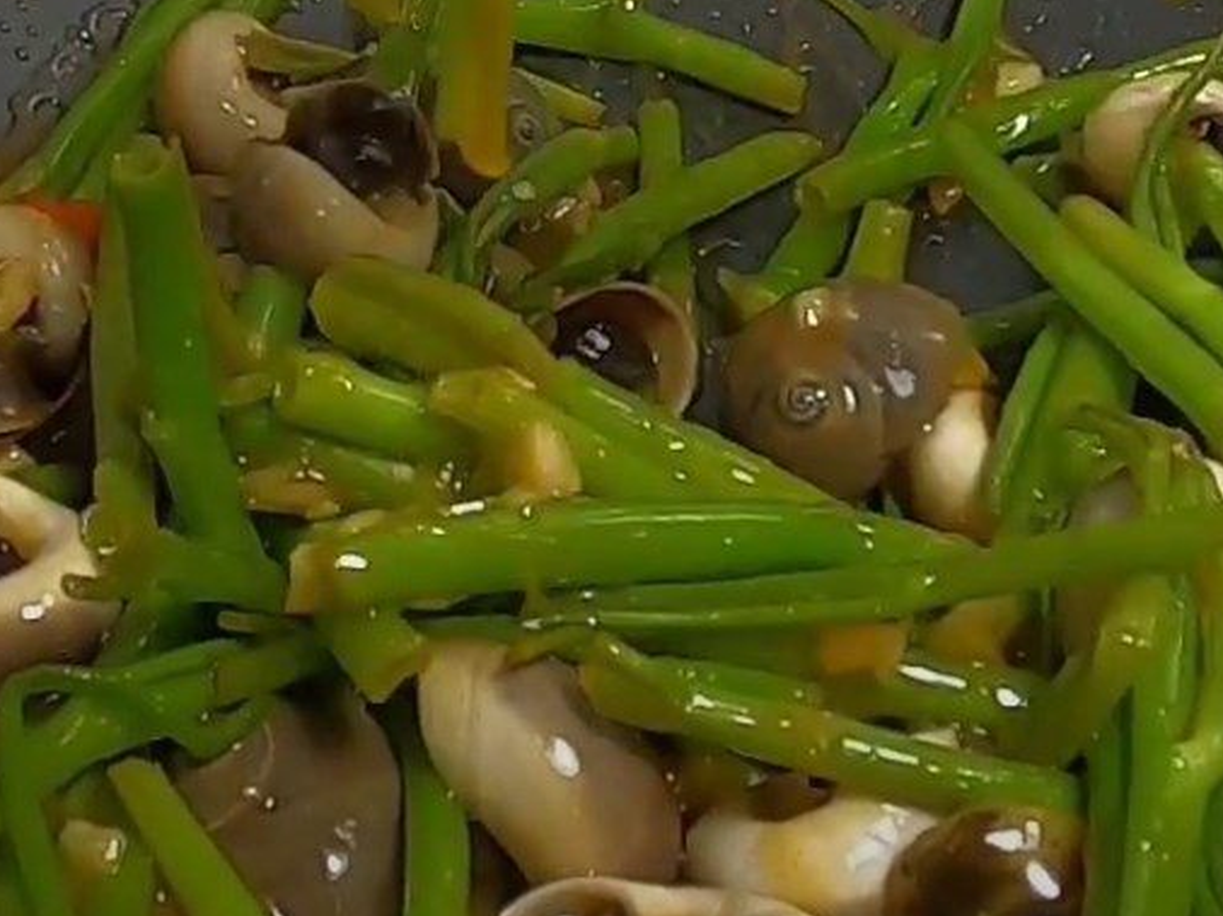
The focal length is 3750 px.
In this image, is the cooked snail seen at (x=861, y=390) narrower than 0.012 metres? Answer: nope
What's the camera's distance to the cooked snail seen at (x=861, y=390) in m? Answer: Somewhere near 0.371 metres.
